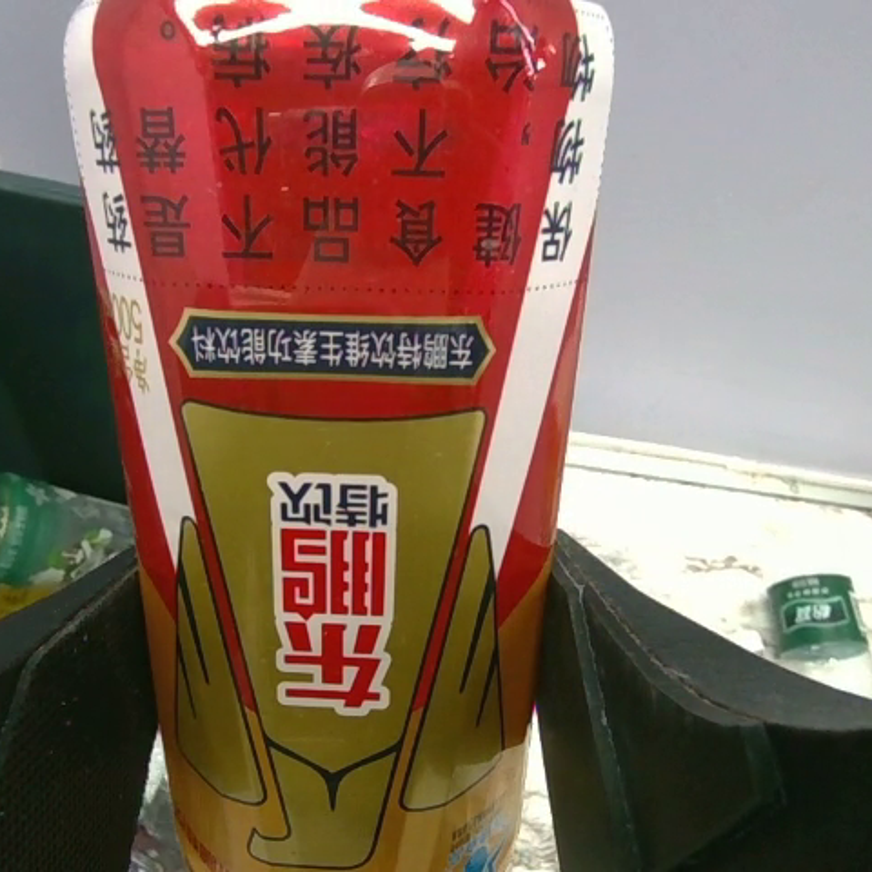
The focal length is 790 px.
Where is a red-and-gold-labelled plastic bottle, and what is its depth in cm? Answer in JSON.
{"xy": [340, 273], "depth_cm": 8.8}
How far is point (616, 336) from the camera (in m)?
0.62
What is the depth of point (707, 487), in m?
0.72
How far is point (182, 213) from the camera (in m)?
0.09
